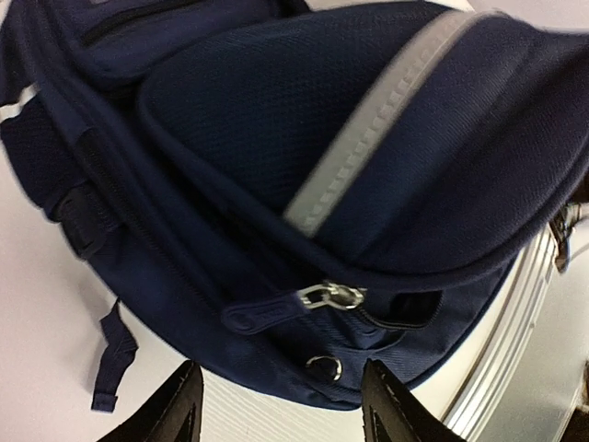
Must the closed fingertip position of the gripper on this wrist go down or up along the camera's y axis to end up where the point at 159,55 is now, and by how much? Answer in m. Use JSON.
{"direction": "up", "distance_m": 0.132}

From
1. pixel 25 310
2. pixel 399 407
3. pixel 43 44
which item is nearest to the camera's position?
pixel 399 407

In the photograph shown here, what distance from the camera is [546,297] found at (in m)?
0.395

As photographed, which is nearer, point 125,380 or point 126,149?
point 126,149

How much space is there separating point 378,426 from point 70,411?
24.6 cm

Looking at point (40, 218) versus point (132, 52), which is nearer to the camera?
point (132, 52)

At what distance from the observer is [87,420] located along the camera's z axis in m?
0.182

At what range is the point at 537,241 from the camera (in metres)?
0.401

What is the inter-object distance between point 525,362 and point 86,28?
63.1cm

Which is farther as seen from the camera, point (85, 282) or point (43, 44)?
point (85, 282)

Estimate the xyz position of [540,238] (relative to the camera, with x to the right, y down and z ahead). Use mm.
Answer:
(425, 38, 405)

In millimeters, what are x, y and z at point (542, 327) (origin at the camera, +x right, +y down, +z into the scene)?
(434, 190, 385)

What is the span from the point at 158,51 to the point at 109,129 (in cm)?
5.1

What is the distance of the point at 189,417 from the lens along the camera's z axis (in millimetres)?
77

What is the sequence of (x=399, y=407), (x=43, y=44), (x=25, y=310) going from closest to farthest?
1. (x=399, y=407)
2. (x=43, y=44)
3. (x=25, y=310)

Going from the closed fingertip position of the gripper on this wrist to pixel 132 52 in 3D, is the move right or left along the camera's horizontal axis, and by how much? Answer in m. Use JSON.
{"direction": "left", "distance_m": 0.077}

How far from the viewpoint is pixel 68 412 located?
177mm

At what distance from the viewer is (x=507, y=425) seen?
1.110 feet

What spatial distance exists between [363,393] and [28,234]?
9.84 inches

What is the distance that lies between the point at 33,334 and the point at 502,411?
23.10 inches

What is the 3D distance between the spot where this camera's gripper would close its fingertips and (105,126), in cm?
12.3

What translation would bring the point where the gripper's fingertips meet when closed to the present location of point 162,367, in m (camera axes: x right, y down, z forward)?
(-0.097, 0.067, 0.118)

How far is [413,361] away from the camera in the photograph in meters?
0.130

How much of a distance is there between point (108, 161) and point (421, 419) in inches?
5.62

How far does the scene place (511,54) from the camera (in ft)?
0.222

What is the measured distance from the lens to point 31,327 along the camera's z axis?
6.99 inches

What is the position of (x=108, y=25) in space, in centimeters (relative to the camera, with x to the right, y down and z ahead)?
(-9.5, -10.1, 12.7)
